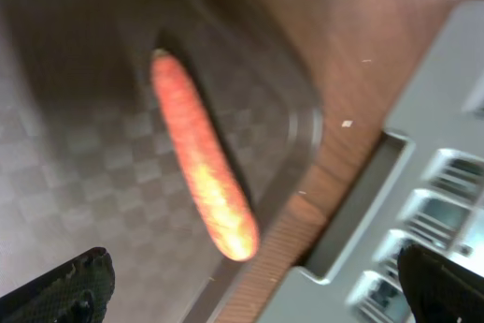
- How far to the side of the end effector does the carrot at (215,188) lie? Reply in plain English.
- Should be 2.1 cm left.
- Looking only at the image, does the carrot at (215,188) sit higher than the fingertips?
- Yes.
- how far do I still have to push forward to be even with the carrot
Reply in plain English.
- It's 7.3 cm.
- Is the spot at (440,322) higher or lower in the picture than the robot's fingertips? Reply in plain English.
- The spot at (440,322) is lower in the picture.
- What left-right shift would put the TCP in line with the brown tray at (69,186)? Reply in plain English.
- 8.5 cm left, approximately.
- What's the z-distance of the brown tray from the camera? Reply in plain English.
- About 14.0 cm from the camera.
